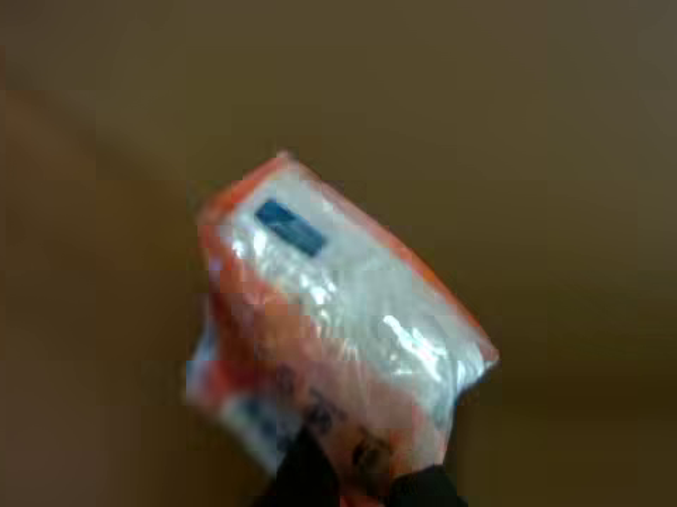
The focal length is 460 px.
What's the range from the camera to the spot at x=481, y=254? [mm] Digits only.
297
Tell me the distance from the viewpoint to the spot at x=501, y=55. [mm] Digits only.
187
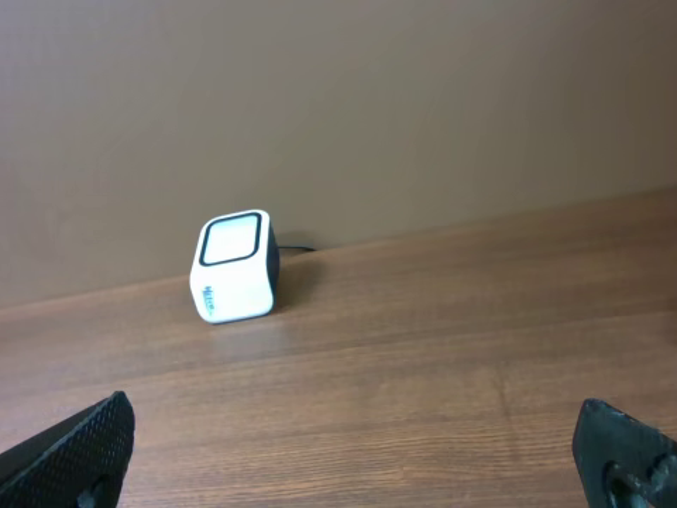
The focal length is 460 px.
What's the range from the camera to the spot at x=96, y=89? [mm] Digits only.
580
Tell me the distance from the viewpoint to the spot at x=226, y=31. [mm] Digits only.
540
